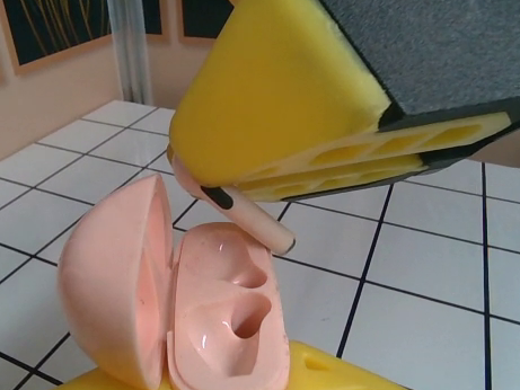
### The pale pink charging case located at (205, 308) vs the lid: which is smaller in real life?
The lid.

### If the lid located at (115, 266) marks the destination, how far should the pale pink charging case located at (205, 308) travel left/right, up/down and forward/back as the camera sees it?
Left by 1.3 centimetres; up by 0.9 centimetres; back by 1.4 centimetres.

